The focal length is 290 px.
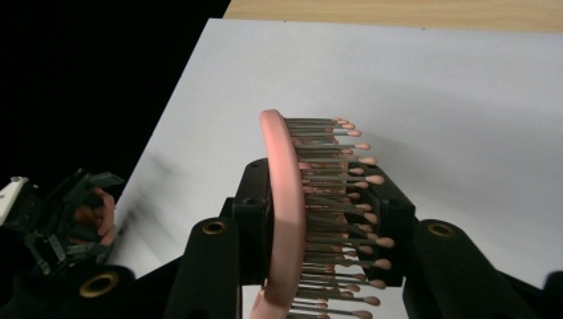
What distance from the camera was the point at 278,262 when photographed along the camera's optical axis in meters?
0.076

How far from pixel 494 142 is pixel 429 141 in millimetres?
47

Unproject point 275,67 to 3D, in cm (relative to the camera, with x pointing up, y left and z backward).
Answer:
(12.8, 0.7, -39.4)

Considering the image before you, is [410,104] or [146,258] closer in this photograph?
[410,104]

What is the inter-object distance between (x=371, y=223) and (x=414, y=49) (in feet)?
0.855

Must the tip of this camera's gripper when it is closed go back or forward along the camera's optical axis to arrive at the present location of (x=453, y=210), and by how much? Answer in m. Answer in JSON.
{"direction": "forward", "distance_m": 0.118}

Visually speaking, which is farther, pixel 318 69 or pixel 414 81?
pixel 318 69

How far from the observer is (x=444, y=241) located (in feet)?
0.218

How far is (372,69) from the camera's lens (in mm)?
306

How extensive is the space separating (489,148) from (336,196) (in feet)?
0.652

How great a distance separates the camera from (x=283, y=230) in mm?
76

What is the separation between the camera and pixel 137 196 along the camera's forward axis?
20.06 inches

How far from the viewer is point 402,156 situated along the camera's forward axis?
264mm

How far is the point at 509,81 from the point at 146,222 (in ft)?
1.641

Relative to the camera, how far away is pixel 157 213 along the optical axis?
461mm

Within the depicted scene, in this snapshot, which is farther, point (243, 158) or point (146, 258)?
point (146, 258)

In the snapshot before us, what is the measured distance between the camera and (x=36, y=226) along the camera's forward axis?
369 millimetres

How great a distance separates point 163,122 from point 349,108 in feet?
1.178

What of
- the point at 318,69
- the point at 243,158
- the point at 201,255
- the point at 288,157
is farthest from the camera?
the point at 243,158

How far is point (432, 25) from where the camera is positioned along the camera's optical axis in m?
0.286

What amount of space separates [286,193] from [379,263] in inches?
1.25

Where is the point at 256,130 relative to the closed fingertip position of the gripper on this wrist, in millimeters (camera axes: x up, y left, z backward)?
(47, 40, -270)

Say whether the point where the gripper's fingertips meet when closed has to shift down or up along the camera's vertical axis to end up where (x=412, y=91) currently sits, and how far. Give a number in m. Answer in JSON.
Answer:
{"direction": "up", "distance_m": 0.075}

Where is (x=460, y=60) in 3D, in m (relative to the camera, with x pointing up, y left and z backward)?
(0.090, -0.162, -0.258)

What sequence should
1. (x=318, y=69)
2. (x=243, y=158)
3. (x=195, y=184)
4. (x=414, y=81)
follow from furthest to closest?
(x=195, y=184)
(x=243, y=158)
(x=318, y=69)
(x=414, y=81)

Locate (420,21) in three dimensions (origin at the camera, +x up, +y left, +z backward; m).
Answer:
(0.142, -0.143, -0.293)

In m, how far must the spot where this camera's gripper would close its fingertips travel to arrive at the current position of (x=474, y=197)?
0.183
